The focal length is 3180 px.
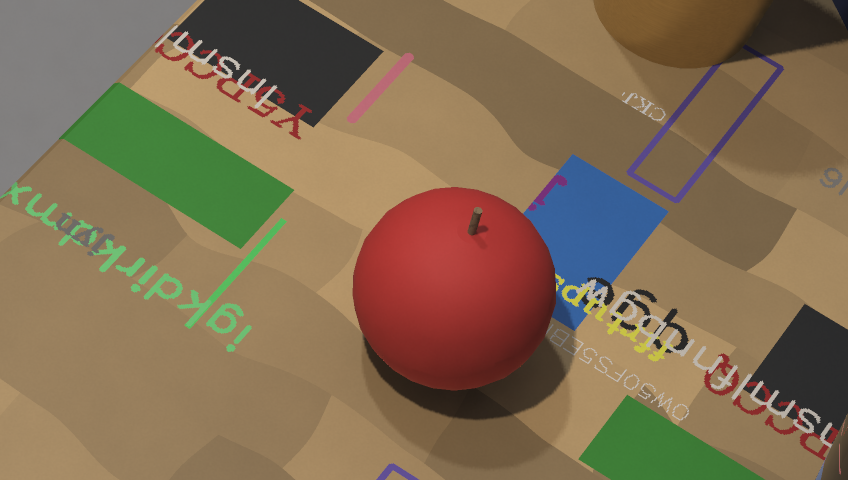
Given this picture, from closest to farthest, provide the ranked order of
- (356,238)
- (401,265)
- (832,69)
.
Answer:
(401,265) < (356,238) < (832,69)

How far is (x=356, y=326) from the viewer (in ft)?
3.14

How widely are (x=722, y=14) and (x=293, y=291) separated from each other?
0.17 m

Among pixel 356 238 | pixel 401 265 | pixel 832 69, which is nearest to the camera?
pixel 401 265

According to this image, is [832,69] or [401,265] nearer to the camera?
[401,265]

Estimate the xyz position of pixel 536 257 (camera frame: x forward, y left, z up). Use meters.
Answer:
(0.921, -0.033, -0.005)

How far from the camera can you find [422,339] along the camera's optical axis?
0.91 meters

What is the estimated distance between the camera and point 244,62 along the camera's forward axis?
1.01 meters

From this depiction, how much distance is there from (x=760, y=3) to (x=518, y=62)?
80 mm

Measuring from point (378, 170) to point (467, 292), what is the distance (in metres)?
0.10

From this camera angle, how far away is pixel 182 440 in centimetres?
92.0

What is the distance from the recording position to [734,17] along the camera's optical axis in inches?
40.13

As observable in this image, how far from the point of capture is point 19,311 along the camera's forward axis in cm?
93.8

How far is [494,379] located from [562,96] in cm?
13.3

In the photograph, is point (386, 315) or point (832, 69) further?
point (832, 69)

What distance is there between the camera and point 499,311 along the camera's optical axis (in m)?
0.91

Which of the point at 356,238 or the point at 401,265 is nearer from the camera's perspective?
the point at 401,265

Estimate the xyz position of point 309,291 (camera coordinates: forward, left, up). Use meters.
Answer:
(0.961, 0.035, -0.016)

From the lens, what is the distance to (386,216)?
0.93 m

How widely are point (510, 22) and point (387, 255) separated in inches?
5.98

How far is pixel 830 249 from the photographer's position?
3.301 ft

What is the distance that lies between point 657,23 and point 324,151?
118 mm

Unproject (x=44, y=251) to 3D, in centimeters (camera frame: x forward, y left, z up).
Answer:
(95.3, 11.4, -0.3)
